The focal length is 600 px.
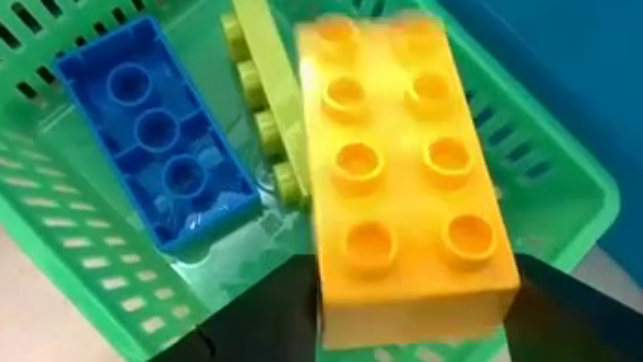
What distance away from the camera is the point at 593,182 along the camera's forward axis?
0.147m

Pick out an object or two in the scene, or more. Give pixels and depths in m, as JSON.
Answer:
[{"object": "yellow brick", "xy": [397, 182], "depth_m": 0.104}, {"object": "lime-green brick", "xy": [262, 80], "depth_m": 0.171}, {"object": "blue brick", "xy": [162, 134], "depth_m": 0.179}]

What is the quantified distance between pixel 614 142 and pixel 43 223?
5.52 inches

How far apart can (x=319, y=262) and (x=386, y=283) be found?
11 millimetres

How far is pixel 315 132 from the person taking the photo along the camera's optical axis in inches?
4.34

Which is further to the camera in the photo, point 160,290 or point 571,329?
point 160,290

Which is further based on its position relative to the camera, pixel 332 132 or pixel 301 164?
pixel 301 164

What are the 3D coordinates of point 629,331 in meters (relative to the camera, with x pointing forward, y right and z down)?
(0.071, 0.038, 0.019)

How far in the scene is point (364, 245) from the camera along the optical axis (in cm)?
9.7

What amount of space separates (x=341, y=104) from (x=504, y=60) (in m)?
0.060

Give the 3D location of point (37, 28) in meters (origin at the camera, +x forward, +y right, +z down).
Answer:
(0.173, -0.079, -0.043)

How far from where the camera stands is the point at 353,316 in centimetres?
9.8

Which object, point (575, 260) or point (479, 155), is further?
point (575, 260)

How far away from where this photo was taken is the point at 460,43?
151 mm

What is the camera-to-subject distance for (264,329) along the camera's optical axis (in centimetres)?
7.5

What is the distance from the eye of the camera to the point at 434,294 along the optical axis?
94 mm

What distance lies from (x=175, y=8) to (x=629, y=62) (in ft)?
0.541

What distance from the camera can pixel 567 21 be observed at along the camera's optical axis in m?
0.217
